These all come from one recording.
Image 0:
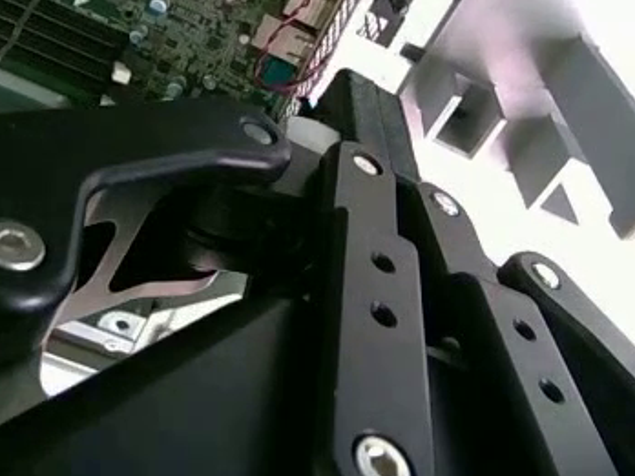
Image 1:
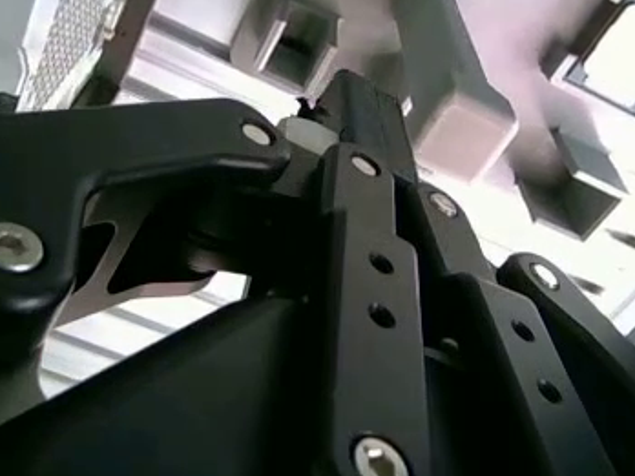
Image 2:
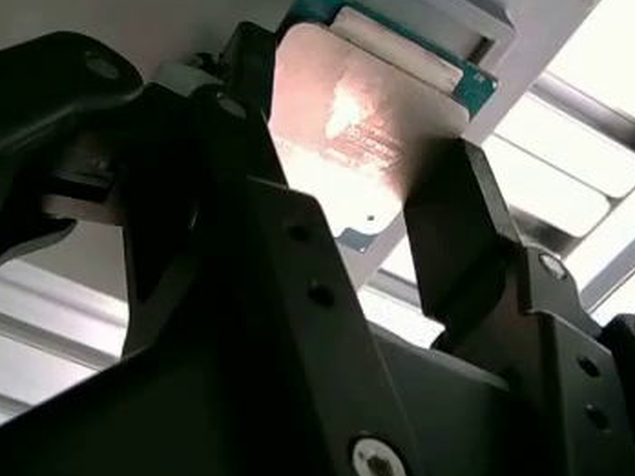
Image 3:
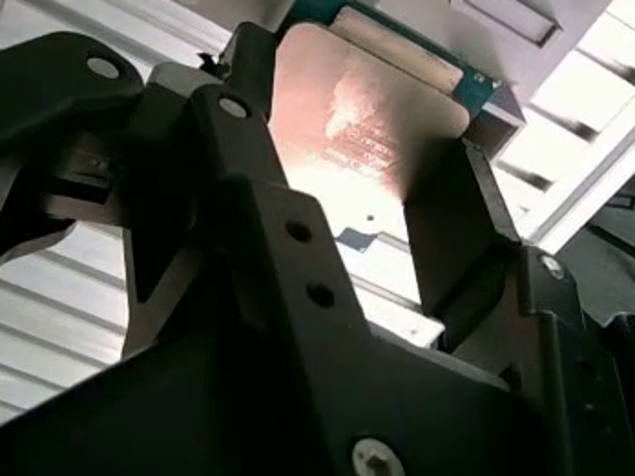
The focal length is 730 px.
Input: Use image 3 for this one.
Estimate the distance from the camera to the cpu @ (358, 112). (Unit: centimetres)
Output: 14.4 cm
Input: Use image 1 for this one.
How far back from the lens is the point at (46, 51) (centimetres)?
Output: 21.3 cm
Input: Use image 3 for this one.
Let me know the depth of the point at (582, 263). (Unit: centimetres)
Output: 160.3 cm
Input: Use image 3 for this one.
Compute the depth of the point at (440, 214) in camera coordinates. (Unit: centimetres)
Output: 14.5 cm
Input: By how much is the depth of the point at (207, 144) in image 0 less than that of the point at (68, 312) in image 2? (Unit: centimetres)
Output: 13.7 cm
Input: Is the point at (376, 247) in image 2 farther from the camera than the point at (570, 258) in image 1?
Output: No
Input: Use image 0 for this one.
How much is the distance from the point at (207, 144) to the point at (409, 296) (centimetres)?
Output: 3.6 cm
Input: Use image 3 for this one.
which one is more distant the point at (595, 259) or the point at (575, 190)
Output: The point at (595, 259)
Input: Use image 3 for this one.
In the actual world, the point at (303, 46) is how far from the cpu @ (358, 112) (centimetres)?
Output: 1.8 cm
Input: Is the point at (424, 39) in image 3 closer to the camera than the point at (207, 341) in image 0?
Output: No
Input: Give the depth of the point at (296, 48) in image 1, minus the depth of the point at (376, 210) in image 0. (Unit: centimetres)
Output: 23.2 cm
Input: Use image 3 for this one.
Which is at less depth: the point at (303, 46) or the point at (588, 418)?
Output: The point at (588, 418)
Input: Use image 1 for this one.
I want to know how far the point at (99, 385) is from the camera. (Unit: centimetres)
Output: 6.9 cm
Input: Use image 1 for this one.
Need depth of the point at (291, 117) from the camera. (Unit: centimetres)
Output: 13.9 cm
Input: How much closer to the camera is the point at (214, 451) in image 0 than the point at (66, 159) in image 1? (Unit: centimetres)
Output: 2.1 cm
